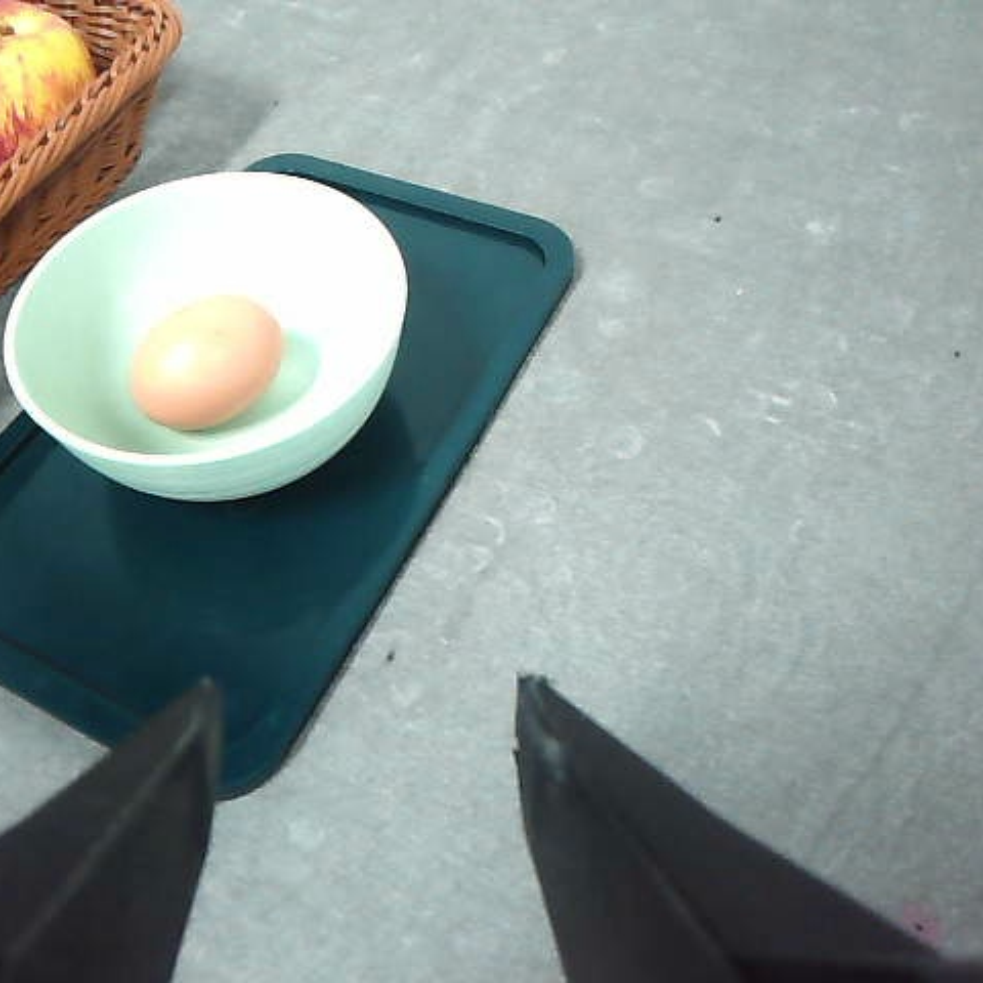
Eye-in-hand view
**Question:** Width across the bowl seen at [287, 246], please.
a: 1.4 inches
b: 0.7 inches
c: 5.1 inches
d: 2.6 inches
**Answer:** c

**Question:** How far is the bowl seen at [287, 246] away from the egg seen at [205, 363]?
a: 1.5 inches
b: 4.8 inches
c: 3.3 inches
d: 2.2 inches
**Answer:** d

